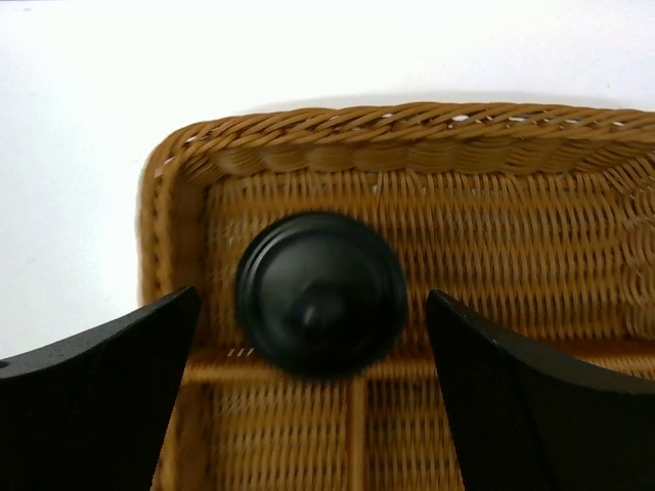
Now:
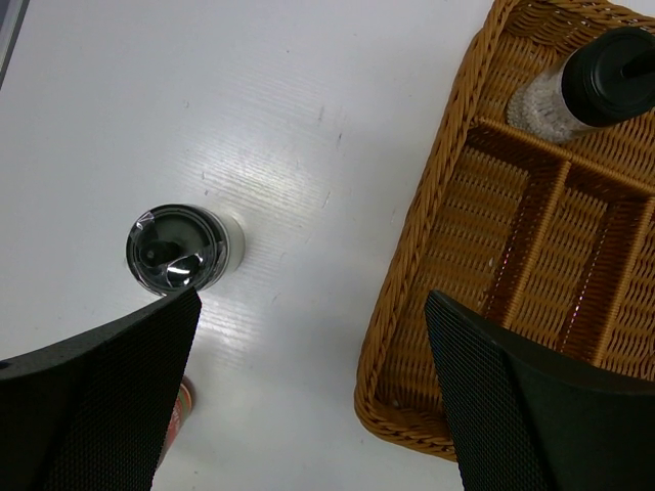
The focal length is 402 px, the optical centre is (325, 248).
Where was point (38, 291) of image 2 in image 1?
out of view
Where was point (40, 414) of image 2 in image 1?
on the gripper
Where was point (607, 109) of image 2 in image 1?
[313, 370]
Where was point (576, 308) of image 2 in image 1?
out of view
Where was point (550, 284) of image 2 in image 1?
out of view
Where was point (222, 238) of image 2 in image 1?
out of view
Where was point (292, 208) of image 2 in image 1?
out of view
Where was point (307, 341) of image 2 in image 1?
out of view
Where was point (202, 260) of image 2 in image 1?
out of view
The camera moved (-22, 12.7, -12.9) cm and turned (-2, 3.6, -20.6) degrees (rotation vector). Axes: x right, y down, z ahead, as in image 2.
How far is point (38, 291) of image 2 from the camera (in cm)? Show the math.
In image 1: out of view, so can't triangulate
Estimated depth ≈ 35.8 cm
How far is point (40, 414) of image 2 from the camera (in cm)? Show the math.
In image 1: it moves with the camera, so can't triangulate
Estimated depth ≈ 6.9 cm
